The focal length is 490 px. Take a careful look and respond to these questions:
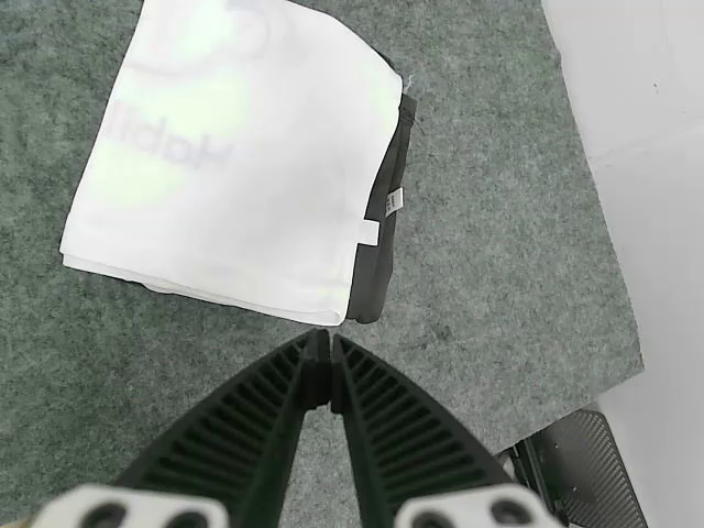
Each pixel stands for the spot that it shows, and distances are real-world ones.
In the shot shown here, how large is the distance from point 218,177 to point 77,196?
0.216ft

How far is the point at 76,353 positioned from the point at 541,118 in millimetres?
393

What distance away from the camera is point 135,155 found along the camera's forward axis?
9.65 inches

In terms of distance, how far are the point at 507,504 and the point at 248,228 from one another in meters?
0.21

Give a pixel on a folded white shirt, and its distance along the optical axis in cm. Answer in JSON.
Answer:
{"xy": [231, 154], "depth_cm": 26.1}

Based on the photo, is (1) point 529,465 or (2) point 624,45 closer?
(2) point 624,45

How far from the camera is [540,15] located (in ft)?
1.46

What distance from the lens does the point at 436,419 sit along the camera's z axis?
0.323 ft

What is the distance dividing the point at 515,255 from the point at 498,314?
0.05m

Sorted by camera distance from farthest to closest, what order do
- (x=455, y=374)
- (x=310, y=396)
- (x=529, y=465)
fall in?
(x=529, y=465)
(x=455, y=374)
(x=310, y=396)

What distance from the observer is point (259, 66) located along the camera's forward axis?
26.6 cm

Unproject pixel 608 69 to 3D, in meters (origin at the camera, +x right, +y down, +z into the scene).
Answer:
(0.204, -0.162, 0.414)

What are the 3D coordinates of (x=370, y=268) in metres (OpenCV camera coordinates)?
(0.004, 0.002, 0.285)

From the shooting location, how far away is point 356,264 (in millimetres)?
279

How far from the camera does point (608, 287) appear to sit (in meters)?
0.45

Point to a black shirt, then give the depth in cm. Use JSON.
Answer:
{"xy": [380, 253], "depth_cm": 28.6}

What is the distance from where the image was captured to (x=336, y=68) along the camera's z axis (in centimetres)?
27.8

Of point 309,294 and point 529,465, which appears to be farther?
point 529,465

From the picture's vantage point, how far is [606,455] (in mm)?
756
